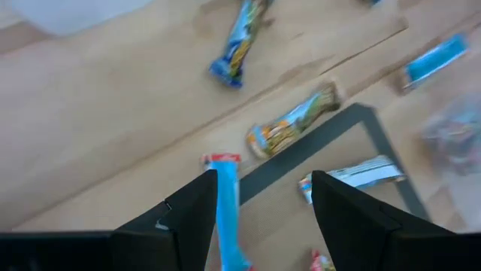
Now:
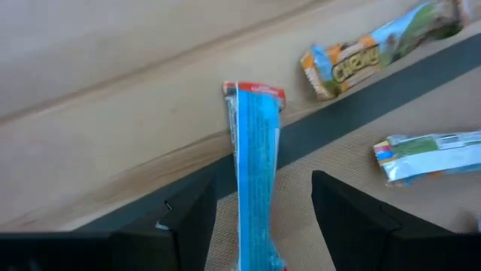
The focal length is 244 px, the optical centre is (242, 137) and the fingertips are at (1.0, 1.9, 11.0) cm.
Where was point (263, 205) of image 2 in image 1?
[233, 229]
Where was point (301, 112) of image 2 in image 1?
[251, 167]
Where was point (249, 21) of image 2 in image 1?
[214, 116]
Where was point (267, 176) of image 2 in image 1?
[234, 211]
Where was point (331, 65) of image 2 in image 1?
[265, 140]
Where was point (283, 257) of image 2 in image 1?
[249, 259]
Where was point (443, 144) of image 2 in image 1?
[339, 176]
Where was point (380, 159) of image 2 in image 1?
[304, 190]
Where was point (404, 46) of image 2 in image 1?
[308, 121]
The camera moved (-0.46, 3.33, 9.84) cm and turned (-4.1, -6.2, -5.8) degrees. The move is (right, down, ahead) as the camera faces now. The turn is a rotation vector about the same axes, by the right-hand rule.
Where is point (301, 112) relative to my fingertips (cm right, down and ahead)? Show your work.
Match in image 1: (251, 167)
Lens distortion: small
With the camera's turn undone = (251, 167) rotated by (4.1, 6.2, 5.8) degrees = (275, 152)
Shift in y = 152 - 112 = 40 px
Pixels from centre = 152 - 137 = 15 px
Depth = (focal length * move down - pixels from centre * move ahead) / shift = (244 * 3.33 - 15 * 9.84) / 40 = (812.52 - 147.6) / 40 = 664.92 / 40 = 16.6 cm
Right of the camera = (x - centre x) * depth / focal length = (301 - 242) * 16.6 / 244 = 4.0 cm
Down from the camera = (y - centre y) * depth / focal length = (112 - 137) * 16.6 / 244 = -1.7 cm
Offset = (right, down, depth) - fingertips = (4.0, -1.7, 16.6) - (1.0, 1.9, 11.0) = (3.0, -3.6, 5.6) cm
Between the fingers? no
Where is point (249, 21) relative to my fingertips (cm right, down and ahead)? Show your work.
Match in image 1: (214, 116)
Lens distortion: small
With the camera's turn undone = (214, 116) rotated by (4.1, 6.2, 5.8) degrees = (244, 97)
Shift in y = 97 - 21 = 76 px
Pixels from centre = 97 - 137 = -40 px
Depth = (focal length * move down - pixels from centre * move ahead) / shift = (244 * 3.33 - (-40) * 9.84) / 76 = (812.52 - (-393.6)) / 76 = 1206.12 / 76 = 15.9 cm
Right of the camera = (x - centre x) * depth / focal length = (249 - 242) * 15.9 / 244 = 0.5 cm
Down from the camera = (y - centre y) * depth / focal length = (21 - 137) * 15.9 / 244 = -7.6 cm
Offset = (right, down, depth) - fingertips = (0.5, -7.6, 15.9) - (1.0, 1.9, 11.0) = (-0.5, -9.5, 4.9) cm
Between the fingers? no
